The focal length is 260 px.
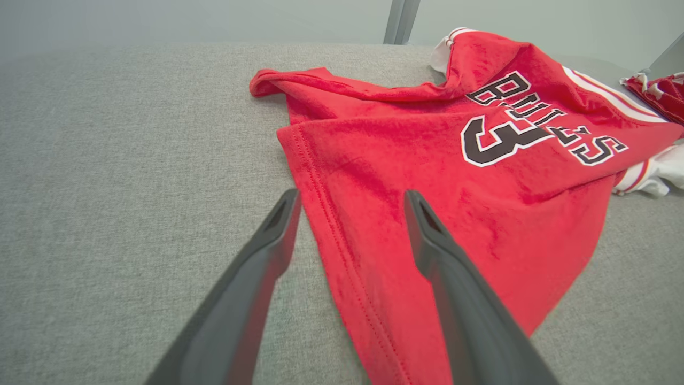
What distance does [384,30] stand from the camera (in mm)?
640

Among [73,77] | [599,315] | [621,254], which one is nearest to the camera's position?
[599,315]

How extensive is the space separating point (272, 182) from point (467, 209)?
0.144 m

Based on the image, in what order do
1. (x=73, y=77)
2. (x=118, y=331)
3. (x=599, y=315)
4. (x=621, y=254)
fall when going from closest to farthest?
(x=118, y=331)
(x=599, y=315)
(x=621, y=254)
(x=73, y=77)

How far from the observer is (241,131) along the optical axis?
0.217 metres

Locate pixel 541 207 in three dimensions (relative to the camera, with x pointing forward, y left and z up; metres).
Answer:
(0.188, -0.147, -0.018)

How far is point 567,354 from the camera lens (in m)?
0.150

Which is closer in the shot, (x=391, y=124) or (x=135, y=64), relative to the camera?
(x=391, y=124)

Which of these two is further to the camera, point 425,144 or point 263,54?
point 263,54

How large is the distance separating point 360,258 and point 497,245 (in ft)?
0.314

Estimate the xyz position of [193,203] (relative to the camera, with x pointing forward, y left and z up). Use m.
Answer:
(0.173, 0.099, -0.014)

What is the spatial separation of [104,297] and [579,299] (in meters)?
0.294

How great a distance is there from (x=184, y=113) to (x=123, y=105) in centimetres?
5.8

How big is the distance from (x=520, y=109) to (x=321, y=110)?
20.5cm

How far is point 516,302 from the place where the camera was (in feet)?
0.516

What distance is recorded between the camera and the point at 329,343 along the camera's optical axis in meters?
0.138

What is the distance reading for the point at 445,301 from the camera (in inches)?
2.70

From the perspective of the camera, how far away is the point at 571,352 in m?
0.151

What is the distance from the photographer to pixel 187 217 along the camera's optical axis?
16.7cm

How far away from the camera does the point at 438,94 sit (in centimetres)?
24.1

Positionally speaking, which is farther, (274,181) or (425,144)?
(425,144)

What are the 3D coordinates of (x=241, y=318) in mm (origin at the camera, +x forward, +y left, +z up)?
(61, 24, -32)

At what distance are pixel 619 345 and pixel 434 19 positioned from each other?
72.1 cm
